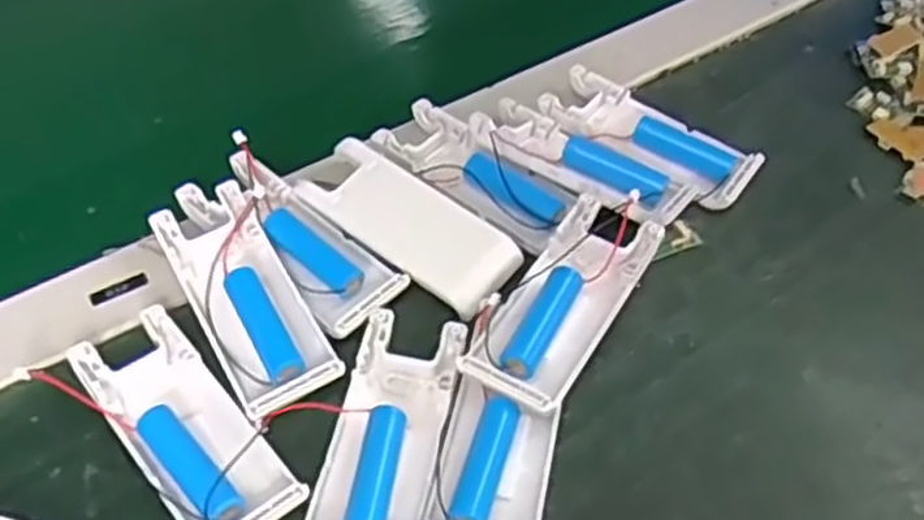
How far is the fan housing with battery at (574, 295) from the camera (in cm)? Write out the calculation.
Opposite edges: (631, 201), (505, 397)
Actual size: about 9.3 cm
Apparent size = sqrt((631 - 505)^2 + (397 - 201)^2) = 233 px
Focal length: about 910 px
Depth = focal length * actual size / apparent size = 910 * 9.3 / 233 = 36.3 cm
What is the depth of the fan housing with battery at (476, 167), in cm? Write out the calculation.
Opposite edges: (377, 131), (548, 245)
Actual size: about 9.5 cm
Apparent size = sqrt((548 - 377)^2 + (245 - 131)^2) = 206 px
Depth = focal length * actual size / apparent size = 910 * 9.5 / 206 = 42.0 cm
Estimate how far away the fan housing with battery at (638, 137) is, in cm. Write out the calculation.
Opposite edges: (539, 99), (738, 196)
Actual size: about 10.8 cm
Apparent size = sqrt((738 - 539)^2 + (196 - 99)^2) = 221 px
Depth = focal length * actual size / apparent size = 910 * 10.8 / 221 = 44.5 cm
